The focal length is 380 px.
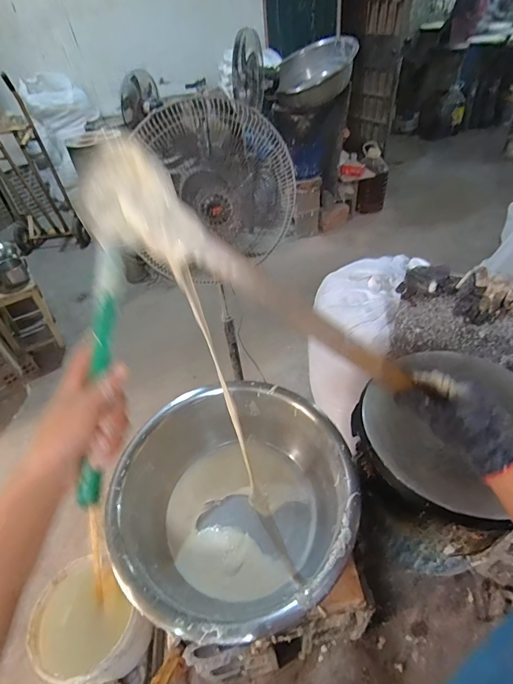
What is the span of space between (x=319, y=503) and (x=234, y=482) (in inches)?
9.11

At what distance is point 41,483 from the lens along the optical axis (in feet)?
0.992

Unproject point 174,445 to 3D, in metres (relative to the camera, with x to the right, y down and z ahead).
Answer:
(-0.197, 0.248, 0.908)

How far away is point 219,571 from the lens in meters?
0.822

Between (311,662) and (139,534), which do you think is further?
(311,662)

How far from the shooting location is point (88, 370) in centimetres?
35.1

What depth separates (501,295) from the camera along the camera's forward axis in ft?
3.467

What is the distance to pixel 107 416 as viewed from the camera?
13.23 inches

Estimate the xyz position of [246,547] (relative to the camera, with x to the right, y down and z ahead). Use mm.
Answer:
(-22, 462, 849)

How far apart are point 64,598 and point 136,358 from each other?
130.8 cm

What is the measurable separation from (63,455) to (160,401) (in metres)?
1.920

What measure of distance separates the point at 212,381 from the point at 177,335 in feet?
1.085

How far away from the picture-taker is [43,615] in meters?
0.887

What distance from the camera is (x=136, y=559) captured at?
2.418 ft

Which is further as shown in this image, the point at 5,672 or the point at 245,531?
the point at 5,672

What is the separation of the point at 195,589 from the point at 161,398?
145.4 cm

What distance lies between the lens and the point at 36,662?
0.841 m

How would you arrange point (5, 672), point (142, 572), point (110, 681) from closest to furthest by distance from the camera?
1. point (142, 572)
2. point (110, 681)
3. point (5, 672)

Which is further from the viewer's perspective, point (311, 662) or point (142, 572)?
point (311, 662)

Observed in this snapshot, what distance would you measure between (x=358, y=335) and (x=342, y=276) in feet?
1.077

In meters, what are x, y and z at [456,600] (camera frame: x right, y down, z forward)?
(0.670, 0.867, 1.269)

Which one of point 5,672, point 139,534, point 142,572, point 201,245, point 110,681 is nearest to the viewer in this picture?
point 201,245

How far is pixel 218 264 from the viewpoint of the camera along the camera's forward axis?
0.357 meters
